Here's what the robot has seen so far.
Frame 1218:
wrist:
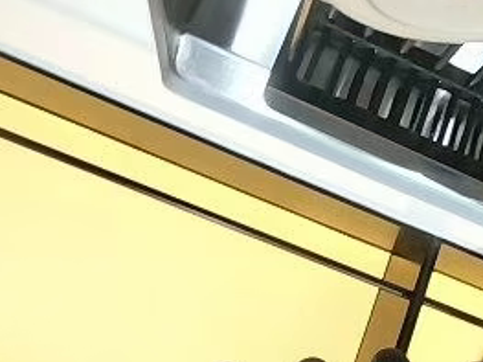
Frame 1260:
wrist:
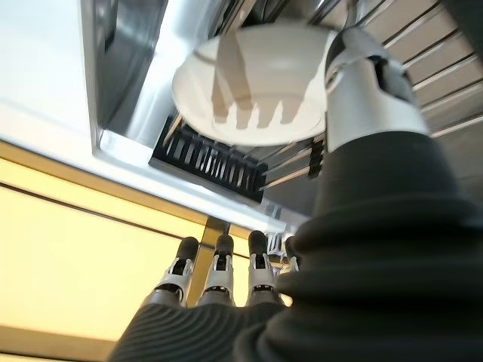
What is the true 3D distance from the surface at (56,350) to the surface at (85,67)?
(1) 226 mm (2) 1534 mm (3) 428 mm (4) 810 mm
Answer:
(3)
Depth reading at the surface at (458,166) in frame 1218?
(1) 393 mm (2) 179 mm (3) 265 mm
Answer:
(1)
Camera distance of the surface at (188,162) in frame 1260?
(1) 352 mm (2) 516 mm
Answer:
(1)
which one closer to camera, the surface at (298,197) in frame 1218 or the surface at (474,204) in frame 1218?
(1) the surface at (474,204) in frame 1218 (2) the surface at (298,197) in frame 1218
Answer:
(1)
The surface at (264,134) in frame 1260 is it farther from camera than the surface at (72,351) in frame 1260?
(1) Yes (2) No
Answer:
(2)
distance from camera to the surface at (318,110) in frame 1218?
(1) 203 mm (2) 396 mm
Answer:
(2)
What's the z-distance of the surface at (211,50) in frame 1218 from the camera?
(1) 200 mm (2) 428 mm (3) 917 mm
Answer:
(2)
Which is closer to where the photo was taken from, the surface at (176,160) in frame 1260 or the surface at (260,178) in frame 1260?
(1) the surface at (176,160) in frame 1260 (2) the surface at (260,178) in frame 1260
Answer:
(1)
